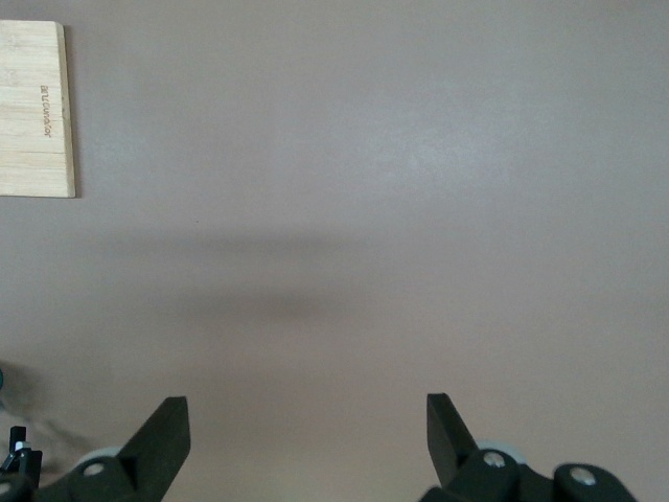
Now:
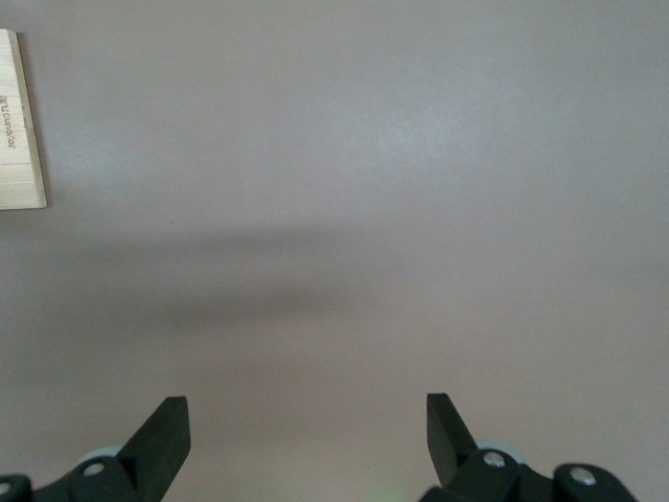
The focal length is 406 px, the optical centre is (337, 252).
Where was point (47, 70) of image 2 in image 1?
[89, 64]
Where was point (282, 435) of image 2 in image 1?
[288, 444]
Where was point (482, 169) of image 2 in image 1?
[511, 193]
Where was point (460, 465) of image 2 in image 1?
on the gripper
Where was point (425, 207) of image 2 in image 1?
[451, 226]
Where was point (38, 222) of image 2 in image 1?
[65, 211]
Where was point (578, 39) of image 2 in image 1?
[619, 70]
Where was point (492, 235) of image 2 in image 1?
[517, 260]
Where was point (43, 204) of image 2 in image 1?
[72, 194]
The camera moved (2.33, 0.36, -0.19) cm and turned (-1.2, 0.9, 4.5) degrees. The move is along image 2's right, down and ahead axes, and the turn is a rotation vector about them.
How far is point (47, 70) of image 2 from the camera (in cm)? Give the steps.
Same point in image 1: (89, 64)
Lens distortion: small
Without the rotation = (89, 64) rotated by (1.2, -0.9, -4.5) degrees = (63, 72)
Shift in x = 63 - 47 = 16 px
Pixels from centre = 63 - 337 = -274 px
Depth = (focal length * move right - pixels from centre * move ahead) / shift = (406 * 2.33 - (-274) * (-0.19)) / 16 = (945.98 - 52.06) / 16 = 893.92 / 16 = 55.9 cm
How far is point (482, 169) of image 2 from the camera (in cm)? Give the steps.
Same point in image 1: (511, 193)
Lens distortion: small
Without the rotation = (511, 193) rotated by (1.2, -0.9, -4.5) degrees = (499, 172)
Shift in x = 499 - 482 = 17 px
Pixels from centre = 499 - 337 = 162 px
Depth = (focal length * move right - pixels from centre * move ahead) / shift = (406 * 2.33 - 162 * (-0.19)) / 17 = (945.98 - (-30.78)) / 17 = 976.76 / 17 = 57.5 cm
